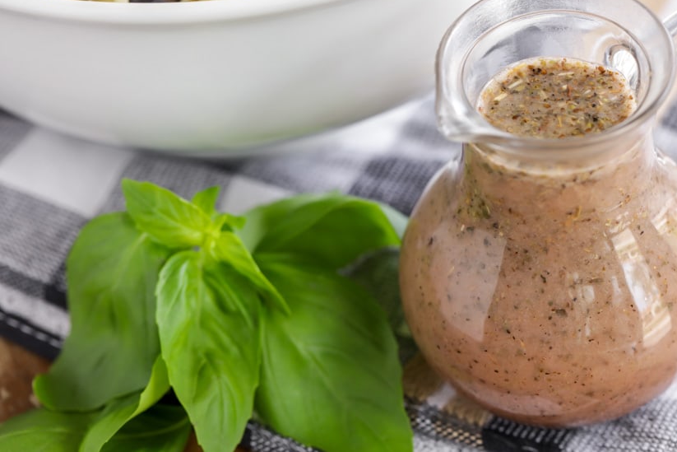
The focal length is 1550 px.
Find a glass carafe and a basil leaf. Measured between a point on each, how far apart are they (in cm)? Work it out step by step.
Glass carafe: at (568, 215), depth ≈ 36.4 cm
Basil leaf: at (106, 316), depth ≈ 41.0 cm
Gap across the image ≈ 12.1 cm
Depth gap = 41.0 - 36.4 = 4.6 cm
Total distance = √(gap across the image² + depth gap²) = √(12.1² + 4.6²) = 12.9 cm
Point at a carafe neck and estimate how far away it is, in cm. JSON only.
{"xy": [558, 174], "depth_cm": 35.8}
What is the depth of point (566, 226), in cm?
36.5
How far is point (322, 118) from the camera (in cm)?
44.0
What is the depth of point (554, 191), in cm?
36.0
